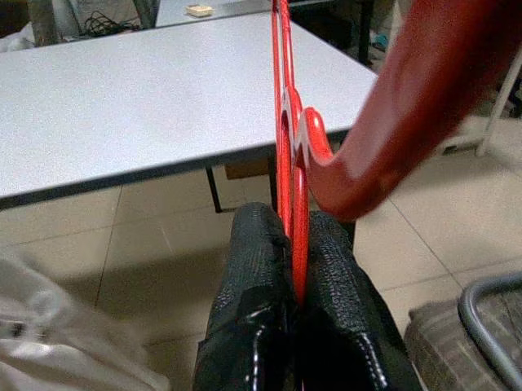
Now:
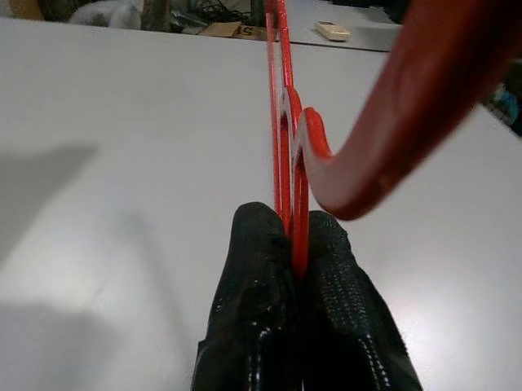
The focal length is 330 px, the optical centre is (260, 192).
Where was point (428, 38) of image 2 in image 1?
on the gripper
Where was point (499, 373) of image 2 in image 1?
[269, 112]
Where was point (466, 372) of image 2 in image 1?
[254, 115]
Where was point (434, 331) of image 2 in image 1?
[242, 109]
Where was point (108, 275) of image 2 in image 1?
[70, 137]
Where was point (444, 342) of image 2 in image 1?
[247, 111]
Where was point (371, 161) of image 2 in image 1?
on the gripper
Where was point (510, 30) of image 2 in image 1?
on the gripper
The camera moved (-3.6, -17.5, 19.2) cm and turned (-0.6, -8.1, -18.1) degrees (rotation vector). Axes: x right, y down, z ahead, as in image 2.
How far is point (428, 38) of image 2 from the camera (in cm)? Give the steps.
Same point in image 1: it moves with the camera, so can't triangulate
Depth ≈ 4.3 cm
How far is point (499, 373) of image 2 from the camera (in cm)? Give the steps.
Same point in image 1: (269, 112)
Lens distortion: small
Corrected for the turn = (269, 112) rotated by (0.6, 8.1, 18.1) degrees = (341, 121)
Parallax in y = 121 - 373 = -252 px
Pixels from centre = 121 - 192 = -71 px
Depth = (focal length · move down - pixels from centre · move ahead) / parallax = (330 · (-17.5) - (-71) · 19.2) / (-252) = (-5775 - (-1363.2)) / (-252) = -4411.8 / (-252) = 17.5 cm
